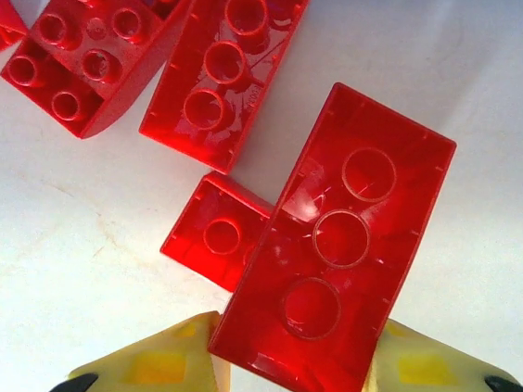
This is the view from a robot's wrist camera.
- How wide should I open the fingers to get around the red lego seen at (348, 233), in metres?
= 0.031
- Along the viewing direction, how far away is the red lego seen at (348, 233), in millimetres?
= 80
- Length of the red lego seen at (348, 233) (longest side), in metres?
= 0.065
